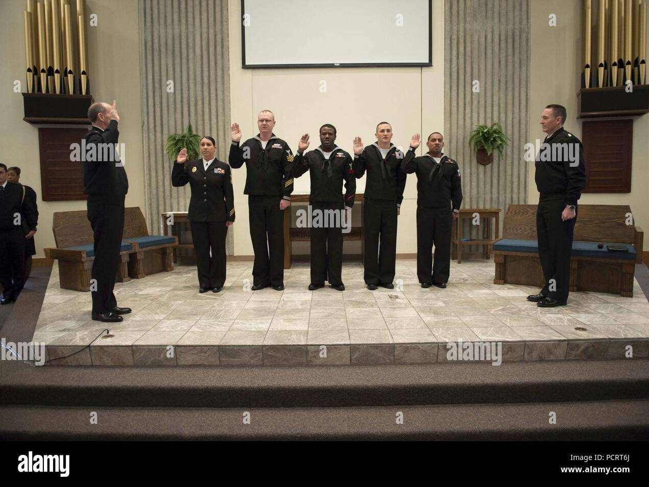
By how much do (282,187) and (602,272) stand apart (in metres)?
3.43

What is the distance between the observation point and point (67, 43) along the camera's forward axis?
6.48 metres

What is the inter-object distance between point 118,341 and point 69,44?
17.5ft

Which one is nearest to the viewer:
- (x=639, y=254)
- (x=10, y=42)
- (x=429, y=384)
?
(x=429, y=384)

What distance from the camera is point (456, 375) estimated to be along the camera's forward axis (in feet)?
9.69

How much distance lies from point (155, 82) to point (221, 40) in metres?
1.25

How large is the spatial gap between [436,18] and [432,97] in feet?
3.96

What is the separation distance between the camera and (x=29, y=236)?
5564 millimetres

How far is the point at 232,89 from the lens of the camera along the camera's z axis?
7.12 m

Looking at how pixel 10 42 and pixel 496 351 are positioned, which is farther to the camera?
pixel 10 42

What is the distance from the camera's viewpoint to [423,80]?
7108 mm

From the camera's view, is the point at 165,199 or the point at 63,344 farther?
the point at 165,199

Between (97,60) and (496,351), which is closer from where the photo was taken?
(496,351)

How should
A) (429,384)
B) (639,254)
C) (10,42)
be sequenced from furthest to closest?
1. (10,42)
2. (639,254)
3. (429,384)

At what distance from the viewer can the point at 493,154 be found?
23.7 ft

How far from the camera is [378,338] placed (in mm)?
3255

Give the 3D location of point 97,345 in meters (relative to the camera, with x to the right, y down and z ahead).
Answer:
(-1.60, 0.72, 3.17)

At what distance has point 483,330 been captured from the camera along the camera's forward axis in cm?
342

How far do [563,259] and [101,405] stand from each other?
3.91 m

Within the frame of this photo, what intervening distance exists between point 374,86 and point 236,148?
331 centimetres

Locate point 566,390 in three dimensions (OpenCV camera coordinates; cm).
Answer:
(156, 95, 290)

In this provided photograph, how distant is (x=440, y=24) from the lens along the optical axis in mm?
7039

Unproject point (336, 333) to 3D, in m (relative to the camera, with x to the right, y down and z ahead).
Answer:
(0.09, 0.68, 3.38)
